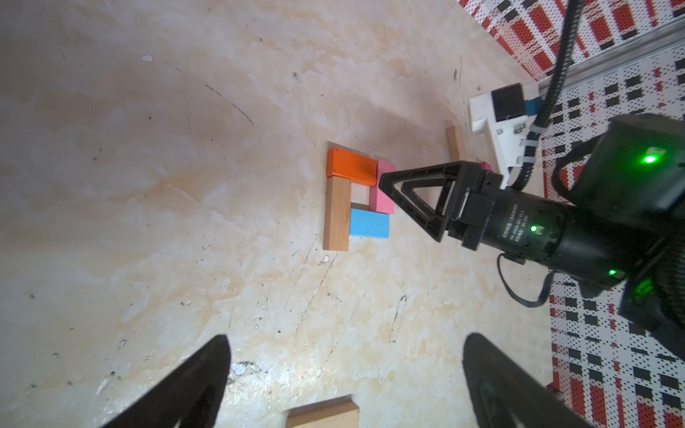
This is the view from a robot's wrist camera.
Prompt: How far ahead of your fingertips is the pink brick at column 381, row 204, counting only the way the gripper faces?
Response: 20.2 centimeters

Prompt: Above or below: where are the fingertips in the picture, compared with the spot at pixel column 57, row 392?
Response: above

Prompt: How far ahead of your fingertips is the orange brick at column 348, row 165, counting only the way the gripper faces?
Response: 19.9 centimeters

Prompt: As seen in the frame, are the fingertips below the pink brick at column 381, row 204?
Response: yes

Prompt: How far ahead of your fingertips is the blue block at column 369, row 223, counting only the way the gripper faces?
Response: 18.1 centimeters

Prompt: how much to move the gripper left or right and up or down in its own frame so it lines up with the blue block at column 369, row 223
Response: 2.8 centimeters to the right; 5.0 centimeters down

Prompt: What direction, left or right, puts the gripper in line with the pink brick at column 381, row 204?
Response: right

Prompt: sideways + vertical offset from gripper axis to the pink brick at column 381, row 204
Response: 4.4 centimeters to the right; 3.6 centimeters down

